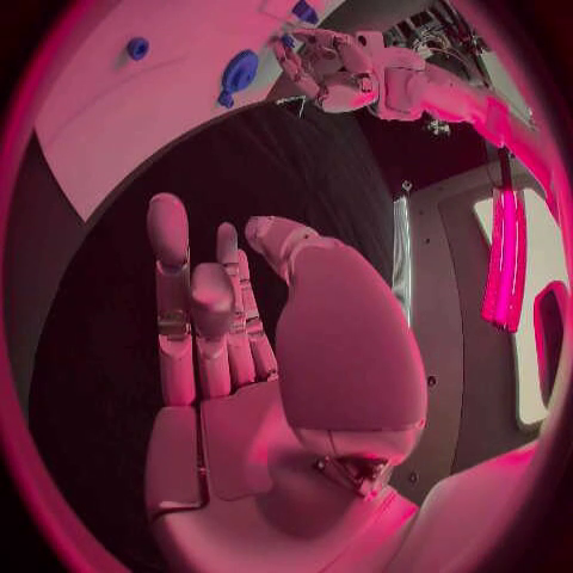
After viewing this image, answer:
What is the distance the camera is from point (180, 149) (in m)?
0.187

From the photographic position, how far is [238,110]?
0.788 ft

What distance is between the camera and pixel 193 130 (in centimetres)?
18.5

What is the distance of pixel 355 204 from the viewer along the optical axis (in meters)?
1.411
